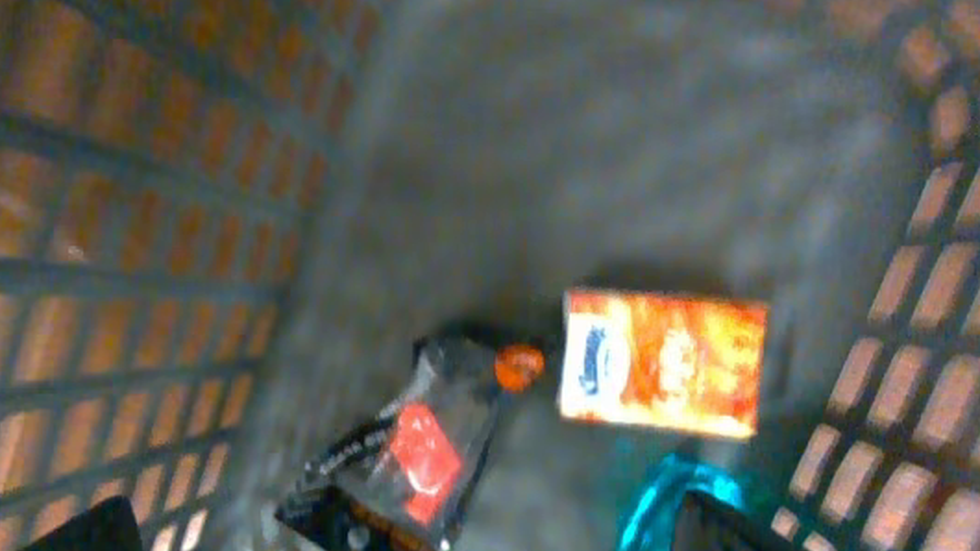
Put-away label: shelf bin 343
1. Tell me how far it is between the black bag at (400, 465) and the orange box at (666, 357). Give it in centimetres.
11.8
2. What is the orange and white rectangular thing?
a small box
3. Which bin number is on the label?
bin 343
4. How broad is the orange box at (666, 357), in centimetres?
7.4
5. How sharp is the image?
blurry and grainy
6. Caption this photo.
A few small items lie at the bottom of a dark basket with slotted sides.
